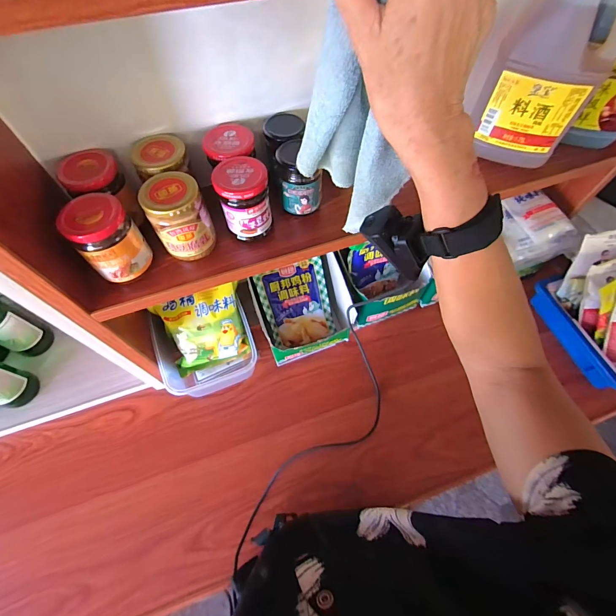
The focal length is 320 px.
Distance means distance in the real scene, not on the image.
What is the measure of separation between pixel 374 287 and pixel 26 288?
52.7 cm

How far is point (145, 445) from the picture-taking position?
0.586 m

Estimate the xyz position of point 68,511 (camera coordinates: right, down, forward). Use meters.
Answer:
(-0.403, 0.342, 0.536)

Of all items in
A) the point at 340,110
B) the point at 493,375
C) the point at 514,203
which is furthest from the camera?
the point at 514,203

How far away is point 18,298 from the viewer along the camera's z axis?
32.2 centimetres

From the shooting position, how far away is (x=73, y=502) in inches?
21.36

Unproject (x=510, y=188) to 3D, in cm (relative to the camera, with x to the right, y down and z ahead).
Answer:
(33.6, -19.8, 52.9)

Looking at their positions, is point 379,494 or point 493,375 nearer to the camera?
point 493,375

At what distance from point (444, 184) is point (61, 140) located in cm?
43.3

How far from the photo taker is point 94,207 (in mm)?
340

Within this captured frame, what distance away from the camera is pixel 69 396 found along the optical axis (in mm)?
625

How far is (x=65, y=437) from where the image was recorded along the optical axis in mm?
589

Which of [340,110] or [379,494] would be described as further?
[379,494]

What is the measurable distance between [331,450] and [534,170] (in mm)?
573

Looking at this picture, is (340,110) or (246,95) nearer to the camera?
(340,110)

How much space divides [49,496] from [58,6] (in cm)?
68.4

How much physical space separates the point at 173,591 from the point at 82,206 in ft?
1.847

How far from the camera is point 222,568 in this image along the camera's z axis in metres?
0.498

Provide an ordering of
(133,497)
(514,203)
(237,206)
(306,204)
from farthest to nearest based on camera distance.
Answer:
(514,203) → (133,497) → (306,204) → (237,206)

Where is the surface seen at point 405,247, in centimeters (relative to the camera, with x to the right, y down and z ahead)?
(7.8, -4.9, 25.7)

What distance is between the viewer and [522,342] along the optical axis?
0.270 metres

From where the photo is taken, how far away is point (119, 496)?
0.553 m

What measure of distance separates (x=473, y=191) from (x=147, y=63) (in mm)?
368
